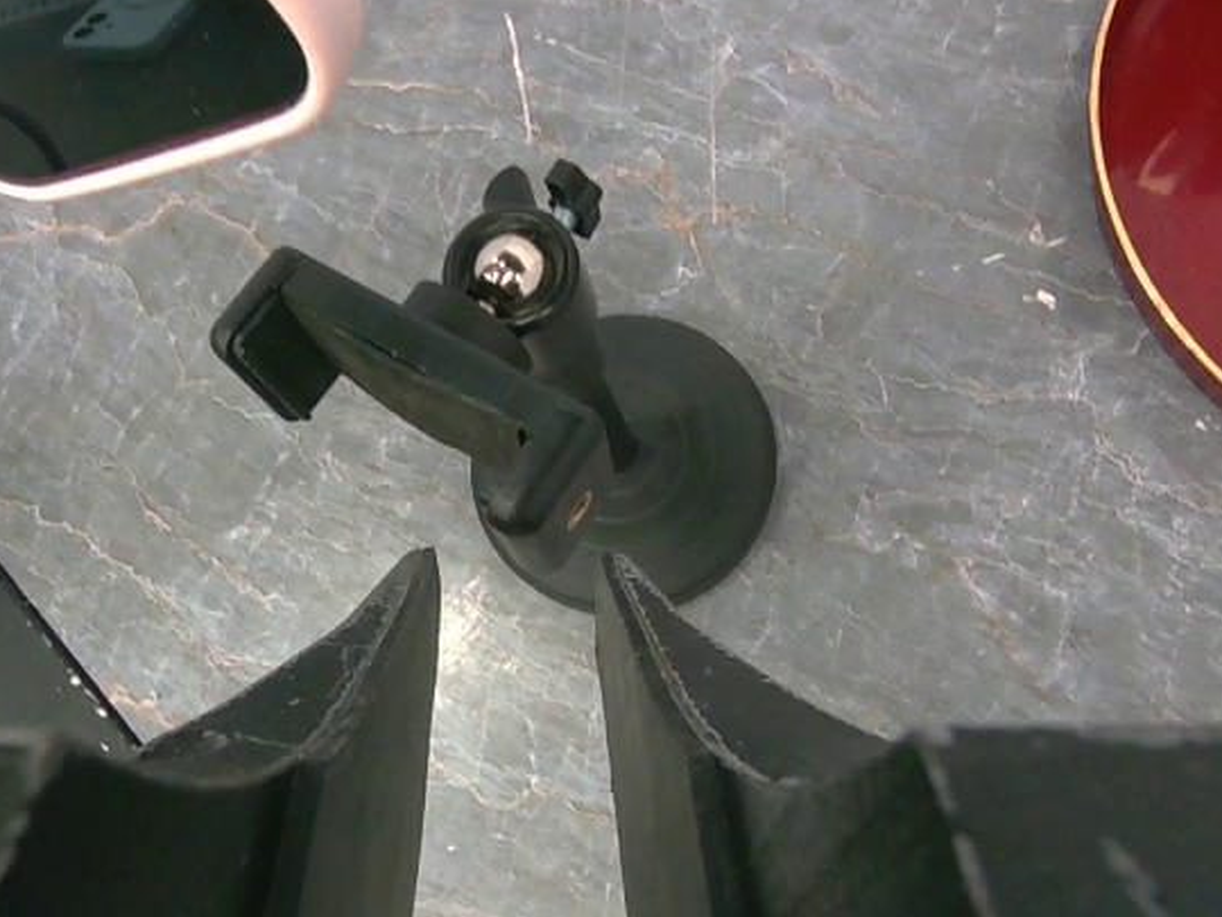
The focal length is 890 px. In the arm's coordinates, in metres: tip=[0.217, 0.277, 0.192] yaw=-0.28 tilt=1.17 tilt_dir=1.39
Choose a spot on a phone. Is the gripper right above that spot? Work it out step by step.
Phone: pixel (59, 50)
Going straight down, the gripper lands at: (518, 573)
Offset right in the picture ≈ -0.034 m
Offset up in the picture ≈ 0.049 m
Picture right, in the arm's axes = (cos(yaw), sin(yaw)) = (cos(-0.28), sin(-0.28)) = (0.961, -0.276)
Picture up, in the arm's axes = (-sin(yaw), cos(yaw)) = (0.276, 0.961)
Move = offset right × picture right + offset up × picture up = -0.034 × (0.961, -0.276) + 0.049 × (0.276, 0.961) = (-0.019, 0.056) m
New position = tip + move = (0.217, 0.277) + (-0.019, 0.056) = (0.198, 0.333) m
Distance to move = √((-0.019)² + 0.056²) = 0.059 m
Lined up (within 0.02 m)? 0.059 ≥ 0.02, so no
